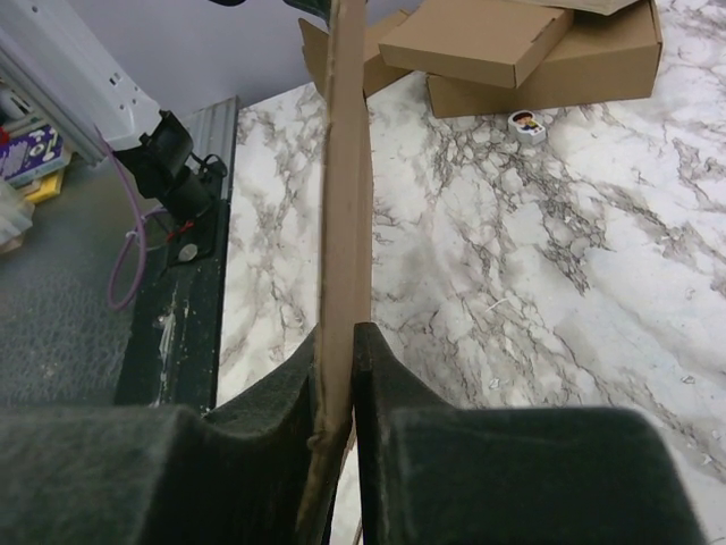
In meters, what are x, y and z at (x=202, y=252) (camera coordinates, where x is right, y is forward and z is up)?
(-0.218, 0.597, 0.030)

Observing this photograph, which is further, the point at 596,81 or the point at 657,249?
the point at 596,81

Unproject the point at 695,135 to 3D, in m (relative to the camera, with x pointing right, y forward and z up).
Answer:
(0.350, 0.466, 0.147)

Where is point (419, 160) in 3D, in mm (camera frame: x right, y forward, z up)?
(70, 578, 147)

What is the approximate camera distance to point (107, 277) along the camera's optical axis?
0.64 metres

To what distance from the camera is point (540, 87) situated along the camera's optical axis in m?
0.54

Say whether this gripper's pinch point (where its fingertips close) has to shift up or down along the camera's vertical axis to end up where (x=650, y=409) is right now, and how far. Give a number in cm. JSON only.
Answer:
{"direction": "down", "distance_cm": 8.4}

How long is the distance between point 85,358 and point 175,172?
0.858 feet

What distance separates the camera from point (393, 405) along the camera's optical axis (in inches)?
3.14

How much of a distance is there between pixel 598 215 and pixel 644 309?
0.369ft

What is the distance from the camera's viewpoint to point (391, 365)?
0.10 meters

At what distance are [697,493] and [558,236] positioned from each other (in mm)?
240

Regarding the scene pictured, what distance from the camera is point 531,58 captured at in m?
0.49

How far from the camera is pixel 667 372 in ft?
1.14

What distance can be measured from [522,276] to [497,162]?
16.6 centimetres

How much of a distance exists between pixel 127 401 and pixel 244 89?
0.59 metres

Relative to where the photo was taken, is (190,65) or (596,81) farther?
(190,65)

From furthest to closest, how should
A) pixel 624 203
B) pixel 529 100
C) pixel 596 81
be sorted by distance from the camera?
pixel 529 100, pixel 596 81, pixel 624 203

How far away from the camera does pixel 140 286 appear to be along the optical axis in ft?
1.98

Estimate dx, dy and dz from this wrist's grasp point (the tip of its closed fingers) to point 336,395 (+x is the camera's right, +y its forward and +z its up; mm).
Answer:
(1, -52, -8)

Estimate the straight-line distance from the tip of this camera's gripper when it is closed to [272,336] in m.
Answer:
0.36

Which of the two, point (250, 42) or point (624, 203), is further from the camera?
point (250, 42)

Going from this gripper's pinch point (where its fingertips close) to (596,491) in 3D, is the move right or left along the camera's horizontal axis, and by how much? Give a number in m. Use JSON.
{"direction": "right", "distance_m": 0.023}

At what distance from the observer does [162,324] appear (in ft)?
1.80

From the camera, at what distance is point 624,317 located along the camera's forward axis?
1.253 feet

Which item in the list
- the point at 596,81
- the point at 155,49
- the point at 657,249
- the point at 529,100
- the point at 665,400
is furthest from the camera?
the point at 155,49

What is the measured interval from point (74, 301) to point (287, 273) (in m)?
0.34
